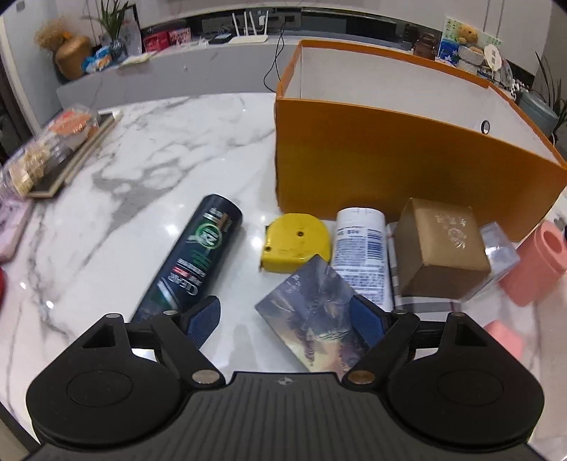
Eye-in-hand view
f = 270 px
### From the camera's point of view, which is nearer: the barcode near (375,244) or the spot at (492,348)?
the spot at (492,348)

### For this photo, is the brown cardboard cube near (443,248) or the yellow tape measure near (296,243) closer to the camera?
the brown cardboard cube

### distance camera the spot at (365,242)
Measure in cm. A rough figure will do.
20 centimeters

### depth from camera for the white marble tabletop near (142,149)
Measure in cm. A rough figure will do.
33 centimeters

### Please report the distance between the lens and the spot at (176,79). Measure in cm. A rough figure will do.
121 centimeters

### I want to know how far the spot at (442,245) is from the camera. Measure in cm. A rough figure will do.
15 centimeters

